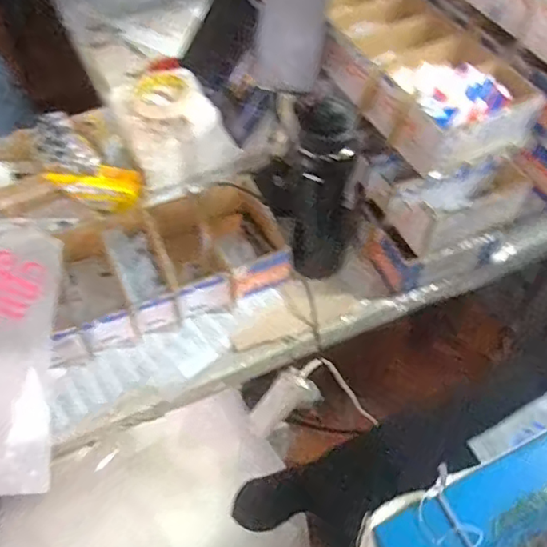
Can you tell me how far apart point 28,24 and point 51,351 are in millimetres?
1393

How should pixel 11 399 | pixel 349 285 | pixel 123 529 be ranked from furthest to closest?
pixel 123 529, pixel 349 285, pixel 11 399

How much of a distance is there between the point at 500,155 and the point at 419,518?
0.544 meters

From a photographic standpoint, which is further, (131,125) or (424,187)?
(131,125)

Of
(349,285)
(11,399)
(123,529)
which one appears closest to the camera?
(11,399)

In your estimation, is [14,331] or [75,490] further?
[75,490]

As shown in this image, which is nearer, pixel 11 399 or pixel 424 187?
pixel 11 399

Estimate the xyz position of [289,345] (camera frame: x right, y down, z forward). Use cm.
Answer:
(2.1, 9.6, 76.6)

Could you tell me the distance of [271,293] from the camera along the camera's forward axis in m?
0.802

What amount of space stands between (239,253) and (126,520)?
0.554 metres

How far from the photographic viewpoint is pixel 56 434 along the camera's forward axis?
0.686 m

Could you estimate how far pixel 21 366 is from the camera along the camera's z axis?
0.673m

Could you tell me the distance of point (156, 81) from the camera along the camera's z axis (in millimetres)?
927

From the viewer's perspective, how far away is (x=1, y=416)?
664 millimetres

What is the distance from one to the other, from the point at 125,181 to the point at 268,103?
24.1cm

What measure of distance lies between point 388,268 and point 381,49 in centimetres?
30.2

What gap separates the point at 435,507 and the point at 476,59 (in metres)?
0.605

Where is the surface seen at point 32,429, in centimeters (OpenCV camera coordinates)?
(-28.5, 18.5, 67.6)

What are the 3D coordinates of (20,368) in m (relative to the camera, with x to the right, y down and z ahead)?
(-0.297, 0.111, 0.672)

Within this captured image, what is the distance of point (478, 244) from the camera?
0.787 m

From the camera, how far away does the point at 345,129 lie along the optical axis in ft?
2.092

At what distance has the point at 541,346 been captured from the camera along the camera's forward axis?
110.2cm

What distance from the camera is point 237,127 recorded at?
85.3 centimetres
